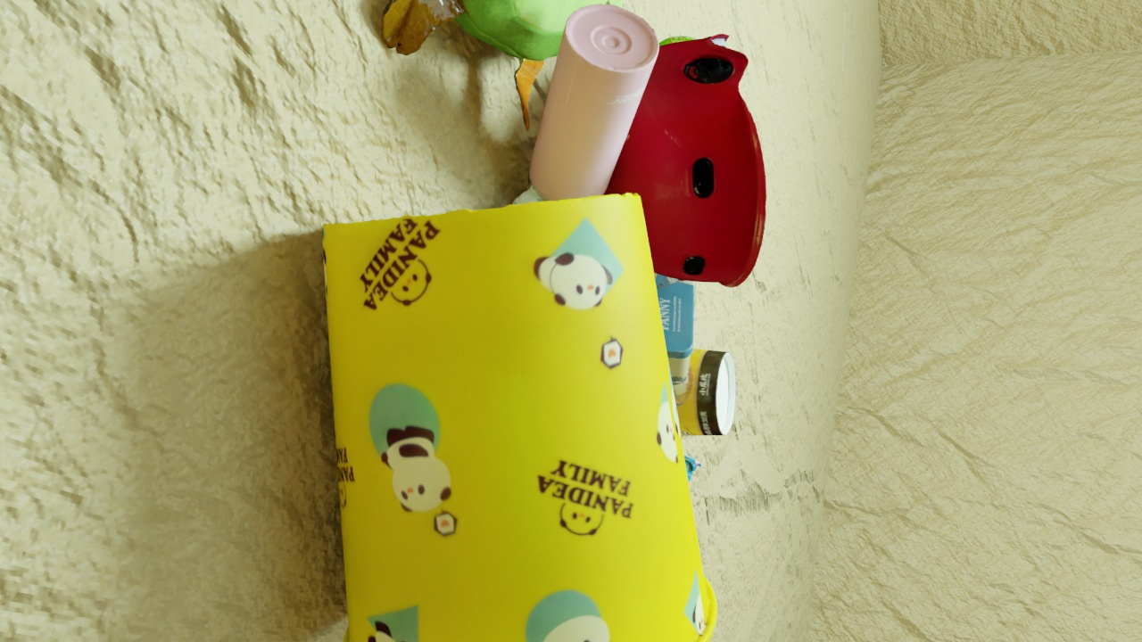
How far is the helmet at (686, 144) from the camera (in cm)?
72.2
